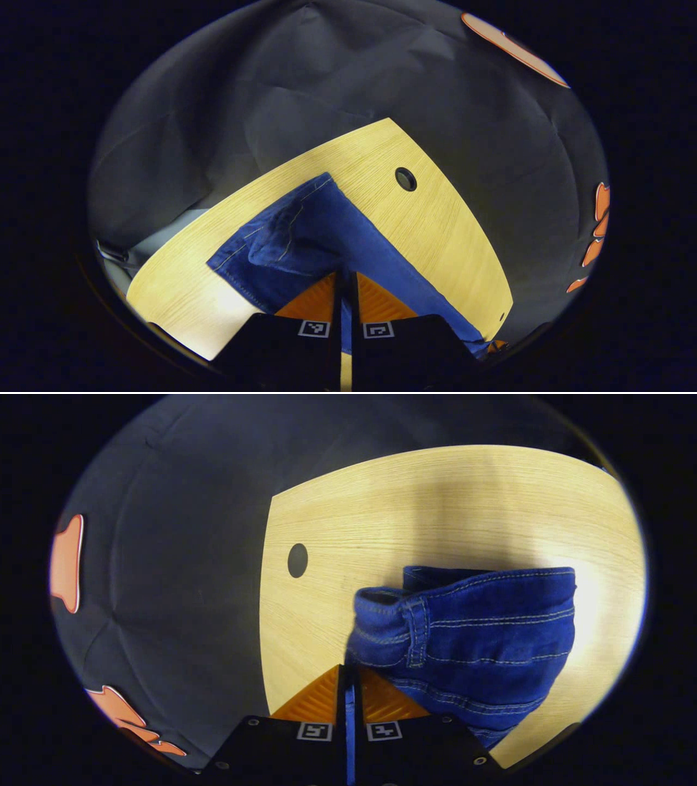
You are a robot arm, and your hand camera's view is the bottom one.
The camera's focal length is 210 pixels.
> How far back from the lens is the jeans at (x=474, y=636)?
115 mm.
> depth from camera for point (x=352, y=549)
226 mm.
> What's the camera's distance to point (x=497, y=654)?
103 mm.
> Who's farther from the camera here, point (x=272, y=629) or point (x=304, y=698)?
Point (x=272, y=629).
